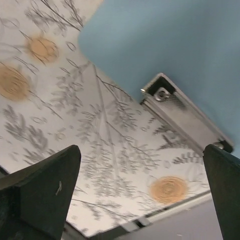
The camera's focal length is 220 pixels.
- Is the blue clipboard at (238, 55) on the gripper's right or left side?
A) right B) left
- A
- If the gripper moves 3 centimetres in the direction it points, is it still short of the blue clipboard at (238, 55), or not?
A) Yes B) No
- A
